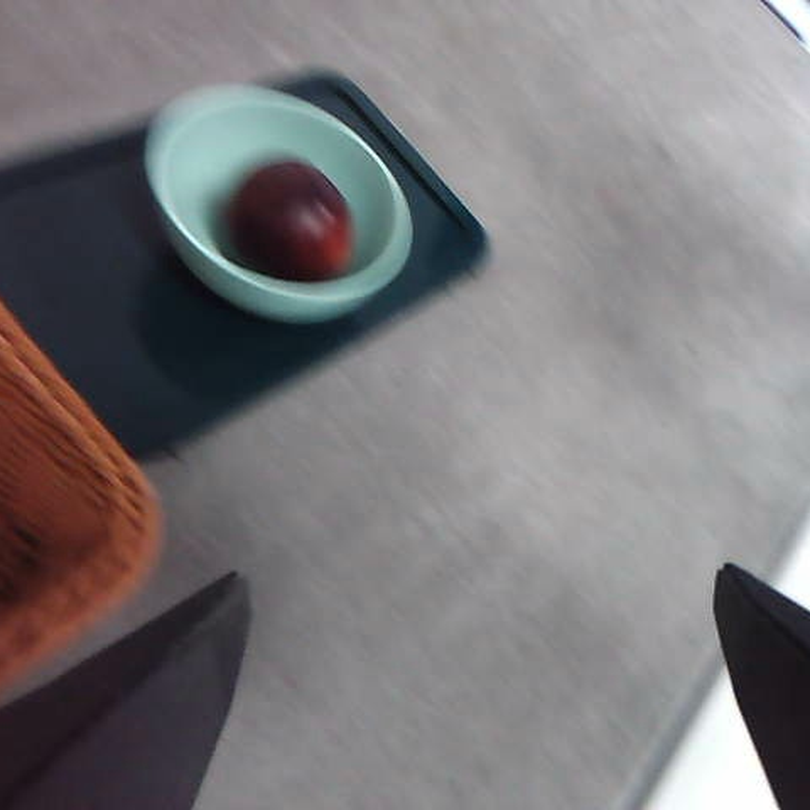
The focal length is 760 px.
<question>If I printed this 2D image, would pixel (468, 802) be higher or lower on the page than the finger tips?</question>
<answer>lower</answer>
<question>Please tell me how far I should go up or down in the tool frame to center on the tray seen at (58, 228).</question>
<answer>up by 2.0 cm</answer>
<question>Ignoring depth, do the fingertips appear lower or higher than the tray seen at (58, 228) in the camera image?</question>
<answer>lower</answer>
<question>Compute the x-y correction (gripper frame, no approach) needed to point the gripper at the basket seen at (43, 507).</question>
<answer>left by 16.8 cm, down by 6.7 cm</answer>
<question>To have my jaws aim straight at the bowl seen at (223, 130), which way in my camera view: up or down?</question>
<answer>up</answer>
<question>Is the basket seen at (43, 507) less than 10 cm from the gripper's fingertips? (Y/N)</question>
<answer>N</answer>
